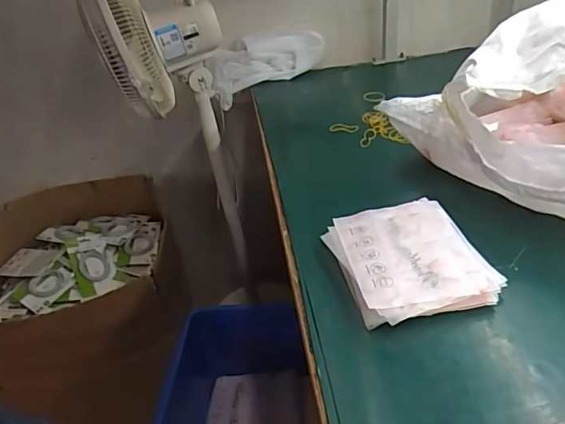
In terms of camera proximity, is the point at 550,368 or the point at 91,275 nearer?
the point at 550,368

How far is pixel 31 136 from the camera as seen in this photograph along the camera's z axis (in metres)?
1.459

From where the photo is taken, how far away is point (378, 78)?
129.1 cm

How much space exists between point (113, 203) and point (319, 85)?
0.722 metres

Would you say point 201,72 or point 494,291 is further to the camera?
point 201,72

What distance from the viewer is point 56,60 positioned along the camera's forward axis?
138.3 cm

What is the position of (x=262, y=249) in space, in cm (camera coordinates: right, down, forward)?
(-6.6, 12.2, 159.0)

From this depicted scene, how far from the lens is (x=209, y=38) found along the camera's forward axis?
3.526 feet

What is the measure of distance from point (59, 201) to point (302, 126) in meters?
0.797

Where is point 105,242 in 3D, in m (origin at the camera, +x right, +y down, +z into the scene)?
(-0.487, 0.083, 1.363)

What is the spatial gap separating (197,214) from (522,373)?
1154 mm

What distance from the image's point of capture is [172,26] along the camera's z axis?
96.2cm

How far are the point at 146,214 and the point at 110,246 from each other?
0.556 feet

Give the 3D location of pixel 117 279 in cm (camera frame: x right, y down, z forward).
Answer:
(-43.5, 17.9, 130.4)

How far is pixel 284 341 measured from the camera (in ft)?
4.266

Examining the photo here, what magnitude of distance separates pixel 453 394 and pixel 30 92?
1.424m

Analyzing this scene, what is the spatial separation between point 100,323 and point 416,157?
2.456 ft

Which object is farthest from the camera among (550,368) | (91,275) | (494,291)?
(91,275)

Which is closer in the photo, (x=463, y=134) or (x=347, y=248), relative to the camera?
(x=347, y=248)

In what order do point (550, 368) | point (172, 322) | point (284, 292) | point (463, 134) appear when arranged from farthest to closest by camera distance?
1. point (284, 292)
2. point (172, 322)
3. point (463, 134)
4. point (550, 368)

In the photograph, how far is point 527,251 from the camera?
2.060ft

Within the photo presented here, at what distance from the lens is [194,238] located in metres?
1.579

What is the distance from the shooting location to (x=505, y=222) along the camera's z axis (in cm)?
67.4
